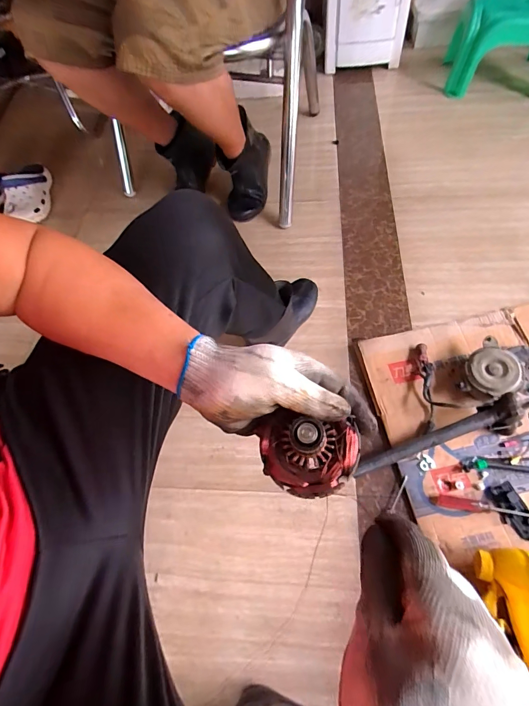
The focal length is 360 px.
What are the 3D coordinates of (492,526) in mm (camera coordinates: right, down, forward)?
(406, 304, 647)

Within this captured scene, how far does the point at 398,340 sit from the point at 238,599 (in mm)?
601

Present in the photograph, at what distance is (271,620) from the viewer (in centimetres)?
64.8

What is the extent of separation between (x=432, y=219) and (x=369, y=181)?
230mm

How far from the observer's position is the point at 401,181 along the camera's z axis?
1087 mm

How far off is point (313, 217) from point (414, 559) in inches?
39.05

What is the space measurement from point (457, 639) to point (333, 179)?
1.208 m

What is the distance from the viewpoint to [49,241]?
1.071 feet

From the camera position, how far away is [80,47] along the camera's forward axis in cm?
63.4

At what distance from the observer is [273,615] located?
0.650 m

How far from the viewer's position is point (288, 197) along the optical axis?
107.8 cm

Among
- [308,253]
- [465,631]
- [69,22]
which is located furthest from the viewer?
[308,253]

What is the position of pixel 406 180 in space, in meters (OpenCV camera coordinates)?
(0.459, -0.556, 1.094)

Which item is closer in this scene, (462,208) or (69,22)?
(69,22)

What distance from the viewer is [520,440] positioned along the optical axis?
699 mm

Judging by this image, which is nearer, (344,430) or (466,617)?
(466,617)

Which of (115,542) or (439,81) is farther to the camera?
(439,81)

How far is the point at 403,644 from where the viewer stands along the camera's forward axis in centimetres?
17.2

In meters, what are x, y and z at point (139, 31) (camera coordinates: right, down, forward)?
(-0.189, -0.489, 0.514)

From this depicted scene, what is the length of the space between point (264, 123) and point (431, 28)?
100.5cm

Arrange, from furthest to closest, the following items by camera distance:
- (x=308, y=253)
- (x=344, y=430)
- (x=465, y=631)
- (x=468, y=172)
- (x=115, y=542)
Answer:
(x=468, y=172) > (x=308, y=253) > (x=115, y=542) > (x=344, y=430) > (x=465, y=631)

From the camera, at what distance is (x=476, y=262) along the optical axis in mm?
917

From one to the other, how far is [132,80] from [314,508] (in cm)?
94.0
